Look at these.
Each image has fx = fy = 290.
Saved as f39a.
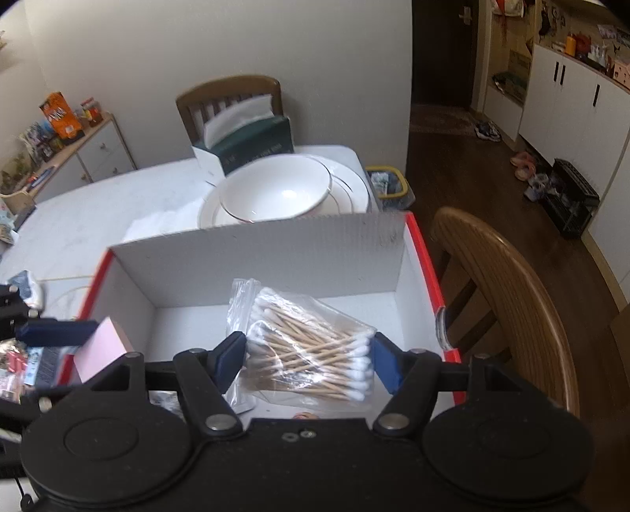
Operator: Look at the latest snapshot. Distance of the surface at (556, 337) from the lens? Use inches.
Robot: The z-distance from the camera to the surface at (556, 337) is 8.0 inches.
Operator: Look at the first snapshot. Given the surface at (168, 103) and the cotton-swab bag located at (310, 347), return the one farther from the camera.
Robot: Of the surface at (168, 103) and the cotton-swab bag located at (310, 347), the one with the larger depth is the surface at (168, 103).
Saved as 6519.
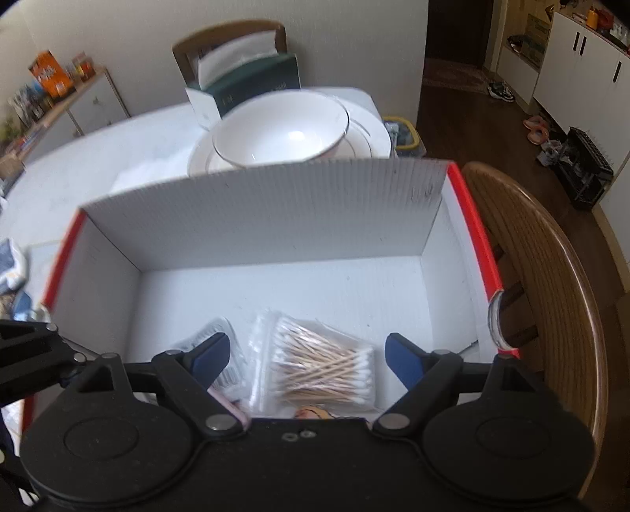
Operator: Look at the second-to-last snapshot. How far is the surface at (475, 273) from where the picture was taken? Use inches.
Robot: The surface at (475, 273) appears at a camera distance of 13.1 inches.
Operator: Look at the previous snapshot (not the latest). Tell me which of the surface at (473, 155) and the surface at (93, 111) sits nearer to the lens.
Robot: Comparing the surface at (473, 155) and the surface at (93, 111), the smaller distance from the camera belongs to the surface at (93, 111).
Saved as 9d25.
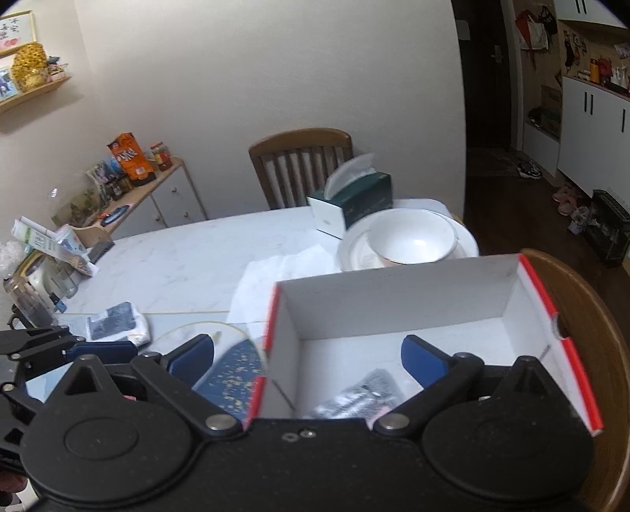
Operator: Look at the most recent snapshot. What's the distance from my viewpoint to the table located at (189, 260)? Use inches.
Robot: Relative to the camera, the table located at (189, 260) sits at a depth of 23.5 inches.
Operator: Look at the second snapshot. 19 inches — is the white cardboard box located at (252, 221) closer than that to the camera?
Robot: Yep.
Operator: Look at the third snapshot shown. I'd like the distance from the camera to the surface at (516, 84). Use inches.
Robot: The image puts the surface at (516, 84) at a depth of 71.2 inches.
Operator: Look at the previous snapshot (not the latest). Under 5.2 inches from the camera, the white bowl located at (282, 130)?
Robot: Nope.
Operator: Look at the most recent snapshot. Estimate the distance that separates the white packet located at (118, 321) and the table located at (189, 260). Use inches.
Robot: Between the white packet located at (118, 321) and the table located at (189, 260), the distance is 8.5 inches.
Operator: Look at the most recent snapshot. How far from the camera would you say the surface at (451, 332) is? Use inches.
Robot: Along the camera's viewing axis, the surface at (451, 332) is 13.1 inches out.
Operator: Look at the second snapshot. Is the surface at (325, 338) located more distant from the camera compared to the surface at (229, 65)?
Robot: Nope.
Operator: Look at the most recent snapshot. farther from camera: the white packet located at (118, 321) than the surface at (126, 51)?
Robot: Nope.
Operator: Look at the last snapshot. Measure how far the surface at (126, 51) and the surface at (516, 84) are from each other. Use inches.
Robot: The surface at (126, 51) and the surface at (516, 84) sit about 119.5 inches from each other.
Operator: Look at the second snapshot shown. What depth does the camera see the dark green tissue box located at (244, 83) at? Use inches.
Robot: From where the picture was taken, the dark green tissue box located at (244, 83) is about 12.7 inches away.
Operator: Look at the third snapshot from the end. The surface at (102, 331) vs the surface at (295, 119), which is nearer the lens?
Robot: From the camera's viewpoint, the closer of the surface at (102, 331) and the surface at (295, 119) is the surface at (102, 331).
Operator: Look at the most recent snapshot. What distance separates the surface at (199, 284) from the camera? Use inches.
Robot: The surface at (199, 284) sits 20.7 inches from the camera.
